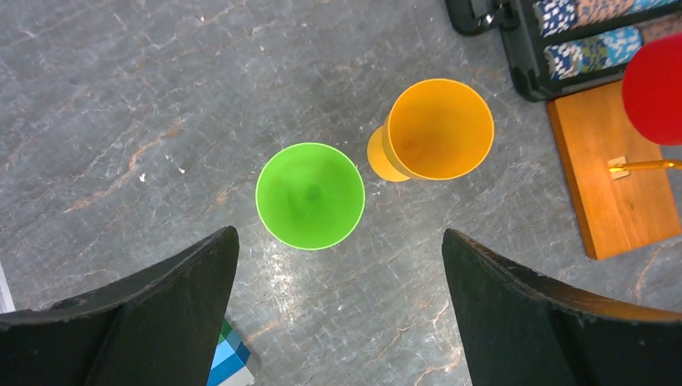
If a tracker's offset is estimated x minus true x (rightward positive), and it put the estimate on the orange cup at (432, 141) when the truth was the green cup at (309, 186), is the offset negative or positive?
Answer:
positive
Sorting the green cup at (309, 186) and the orange cup at (432, 141) by pixel x in ascending order, which comes first, the green cup at (309, 186) or the orange cup at (432, 141)?
Answer:
the green cup
